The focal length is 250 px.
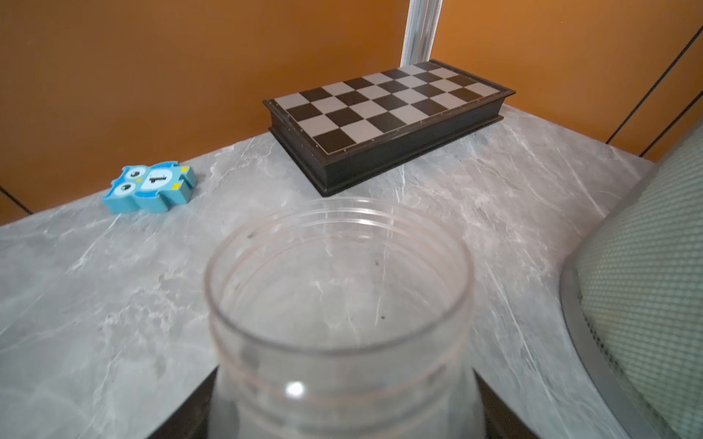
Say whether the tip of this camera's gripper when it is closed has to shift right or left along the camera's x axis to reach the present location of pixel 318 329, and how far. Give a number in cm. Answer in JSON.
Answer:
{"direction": "left", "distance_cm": 1.9}

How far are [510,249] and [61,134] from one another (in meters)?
0.45

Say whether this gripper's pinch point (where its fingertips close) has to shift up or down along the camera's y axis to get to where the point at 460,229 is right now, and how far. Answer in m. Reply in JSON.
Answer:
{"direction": "up", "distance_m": 0.038}

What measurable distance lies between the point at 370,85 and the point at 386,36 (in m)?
0.17

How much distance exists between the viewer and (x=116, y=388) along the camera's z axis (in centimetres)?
14.7

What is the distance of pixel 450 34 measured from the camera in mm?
456

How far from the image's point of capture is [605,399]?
14.5 centimetres

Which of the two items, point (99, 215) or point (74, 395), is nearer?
point (74, 395)

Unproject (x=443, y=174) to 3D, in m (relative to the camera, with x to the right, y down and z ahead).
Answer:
(0.116, -0.043, 0.286)

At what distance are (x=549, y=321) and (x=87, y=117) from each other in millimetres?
453

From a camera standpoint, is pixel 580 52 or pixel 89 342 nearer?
pixel 89 342

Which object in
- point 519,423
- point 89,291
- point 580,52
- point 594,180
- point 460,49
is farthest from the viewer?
point 460,49

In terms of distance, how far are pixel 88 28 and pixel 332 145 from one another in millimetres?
244

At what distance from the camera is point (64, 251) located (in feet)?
0.69

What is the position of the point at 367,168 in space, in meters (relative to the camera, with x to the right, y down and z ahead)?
(0.025, -0.048, 0.272)

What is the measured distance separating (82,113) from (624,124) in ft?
2.13

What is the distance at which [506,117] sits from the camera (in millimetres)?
382

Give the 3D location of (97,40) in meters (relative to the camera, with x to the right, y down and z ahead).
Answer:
(-0.235, -0.154, 0.234)

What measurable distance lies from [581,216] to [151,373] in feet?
1.24

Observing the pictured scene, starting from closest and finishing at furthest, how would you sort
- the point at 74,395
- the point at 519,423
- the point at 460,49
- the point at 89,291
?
the point at 519,423 → the point at 74,395 → the point at 89,291 → the point at 460,49

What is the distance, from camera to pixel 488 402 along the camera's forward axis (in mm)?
66

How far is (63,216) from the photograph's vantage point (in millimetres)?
236

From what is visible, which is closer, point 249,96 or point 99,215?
point 99,215

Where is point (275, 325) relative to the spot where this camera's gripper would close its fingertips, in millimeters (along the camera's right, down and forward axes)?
(-50, 24, 83)

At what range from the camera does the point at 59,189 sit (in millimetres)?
265

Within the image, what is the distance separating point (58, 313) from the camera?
175 millimetres

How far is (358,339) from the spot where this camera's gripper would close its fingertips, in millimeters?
83
